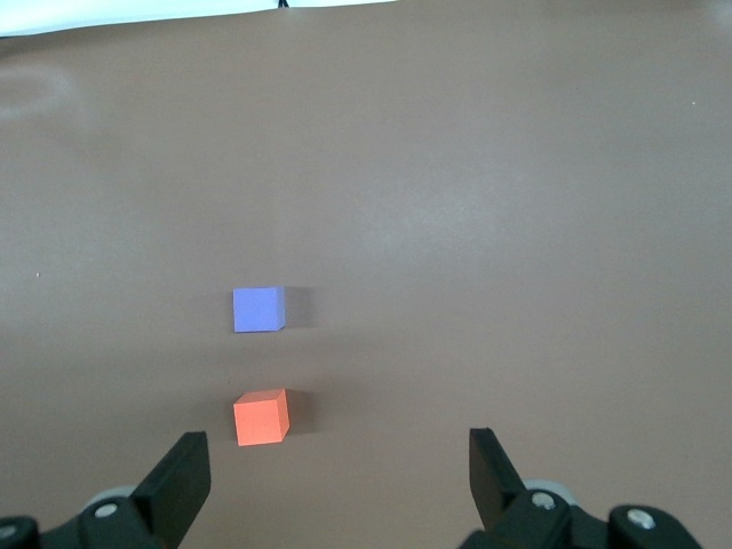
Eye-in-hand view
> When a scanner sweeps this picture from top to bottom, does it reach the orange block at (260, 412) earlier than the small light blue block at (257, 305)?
no
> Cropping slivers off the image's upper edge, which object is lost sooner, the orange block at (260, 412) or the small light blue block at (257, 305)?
the small light blue block
